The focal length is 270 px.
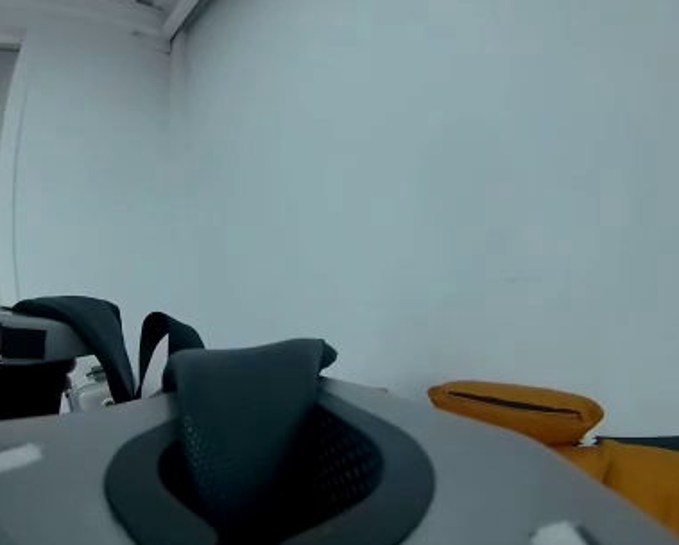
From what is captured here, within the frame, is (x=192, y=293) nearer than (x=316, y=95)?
No

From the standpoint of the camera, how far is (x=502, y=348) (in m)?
0.644

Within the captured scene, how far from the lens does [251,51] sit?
98.9cm

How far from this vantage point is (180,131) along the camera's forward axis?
1.376 metres

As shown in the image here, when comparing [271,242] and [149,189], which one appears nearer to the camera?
[271,242]

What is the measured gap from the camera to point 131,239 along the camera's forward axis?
4.234 ft

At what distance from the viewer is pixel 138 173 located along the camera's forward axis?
1295mm

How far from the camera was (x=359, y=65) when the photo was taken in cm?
73.8

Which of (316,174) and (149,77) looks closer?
(316,174)

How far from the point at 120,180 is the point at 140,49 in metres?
1.008

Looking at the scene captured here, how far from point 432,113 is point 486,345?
0.611 m

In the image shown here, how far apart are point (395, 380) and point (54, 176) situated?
6.194ft

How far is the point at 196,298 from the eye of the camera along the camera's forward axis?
147.5cm

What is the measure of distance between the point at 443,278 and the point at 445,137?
0.367 metres

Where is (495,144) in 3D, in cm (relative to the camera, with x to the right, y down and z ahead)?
(38.7, -29.7, 58.9)

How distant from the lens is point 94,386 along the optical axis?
0.954 metres

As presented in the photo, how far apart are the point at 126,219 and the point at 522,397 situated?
1.882 metres

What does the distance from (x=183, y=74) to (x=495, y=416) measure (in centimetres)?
228.3

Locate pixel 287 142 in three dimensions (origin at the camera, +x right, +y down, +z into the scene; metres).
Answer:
(-0.187, -0.498, 0.951)

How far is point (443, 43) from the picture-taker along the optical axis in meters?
0.592

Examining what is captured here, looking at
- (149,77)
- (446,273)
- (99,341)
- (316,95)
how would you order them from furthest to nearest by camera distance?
(149,77), (316,95), (446,273), (99,341)

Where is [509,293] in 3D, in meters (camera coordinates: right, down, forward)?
(0.411, 0.054, 0.624)

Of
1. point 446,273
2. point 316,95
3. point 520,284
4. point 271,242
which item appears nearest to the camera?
point 520,284
